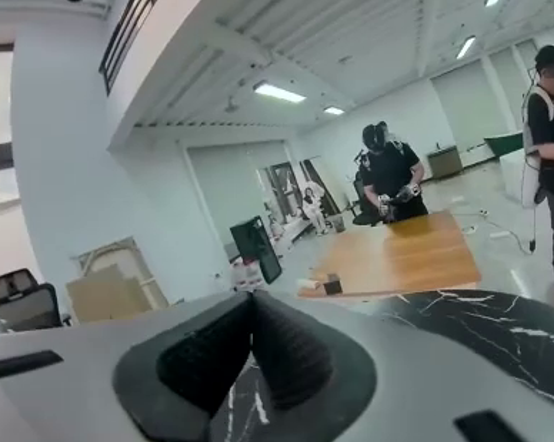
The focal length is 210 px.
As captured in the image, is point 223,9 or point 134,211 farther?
point 134,211

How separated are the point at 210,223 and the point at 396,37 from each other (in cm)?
445.0

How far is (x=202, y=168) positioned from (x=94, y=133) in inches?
74.09

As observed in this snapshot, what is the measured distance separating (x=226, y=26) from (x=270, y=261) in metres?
3.464

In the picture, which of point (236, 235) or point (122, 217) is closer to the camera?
point (122, 217)

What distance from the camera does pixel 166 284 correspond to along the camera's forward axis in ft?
9.196

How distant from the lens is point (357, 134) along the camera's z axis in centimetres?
571.3

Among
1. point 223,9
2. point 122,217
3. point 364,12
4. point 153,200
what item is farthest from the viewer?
point 153,200

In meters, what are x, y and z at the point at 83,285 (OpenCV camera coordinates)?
(-2.124, 0.831, 1.879)

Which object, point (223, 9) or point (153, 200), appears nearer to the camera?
point (223, 9)

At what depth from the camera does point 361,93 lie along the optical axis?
201.34 inches

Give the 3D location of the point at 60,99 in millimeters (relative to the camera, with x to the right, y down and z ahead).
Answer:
(-2917, -1542, 1759)

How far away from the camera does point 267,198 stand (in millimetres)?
4929

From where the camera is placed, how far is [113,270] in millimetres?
2173

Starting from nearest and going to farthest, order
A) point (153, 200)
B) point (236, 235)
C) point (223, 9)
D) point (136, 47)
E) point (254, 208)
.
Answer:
1. point (223, 9)
2. point (136, 47)
3. point (153, 200)
4. point (236, 235)
5. point (254, 208)

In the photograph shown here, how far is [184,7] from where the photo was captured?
37.20 inches

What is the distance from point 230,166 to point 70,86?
3163mm

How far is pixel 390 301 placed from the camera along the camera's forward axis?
0.695m

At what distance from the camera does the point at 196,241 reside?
10.897ft

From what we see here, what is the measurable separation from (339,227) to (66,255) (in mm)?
5387

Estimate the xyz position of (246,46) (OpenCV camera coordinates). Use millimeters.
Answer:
(-274, -1757, 1727)

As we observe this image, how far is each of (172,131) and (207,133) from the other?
773mm

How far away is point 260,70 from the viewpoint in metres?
2.425
